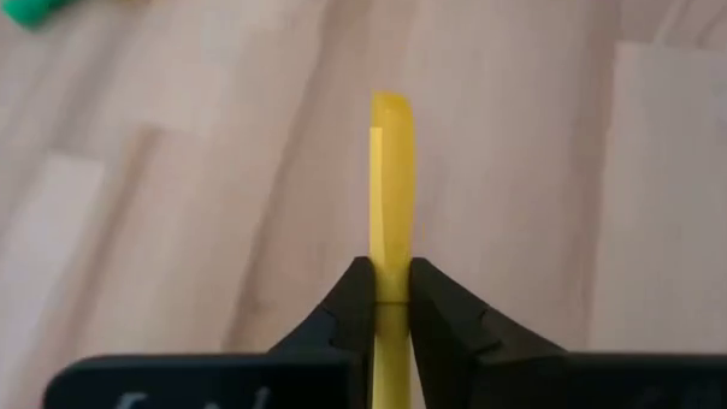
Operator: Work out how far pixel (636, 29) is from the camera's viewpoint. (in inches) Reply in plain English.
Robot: The camera is separated from pixel (636, 29) by 7.2 in.
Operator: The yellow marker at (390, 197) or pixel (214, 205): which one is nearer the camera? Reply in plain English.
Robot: Of the two, the yellow marker at (390, 197) and pixel (214, 205), the one nearest the camera is the yellow marker at (390, 197).
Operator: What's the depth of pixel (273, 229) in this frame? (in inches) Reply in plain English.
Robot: Pixel (273, 229) appears at a camera distance of 7.0 in.
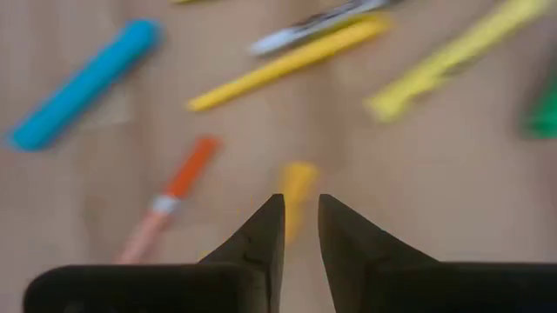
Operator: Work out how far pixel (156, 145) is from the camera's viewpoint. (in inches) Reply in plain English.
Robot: The camera is separated from pixel (156, 145) by 7.5 in.
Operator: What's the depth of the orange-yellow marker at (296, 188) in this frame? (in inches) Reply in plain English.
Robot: The orange-yellow marker at (296, 188) appears at a camera distance of 6.8 in.
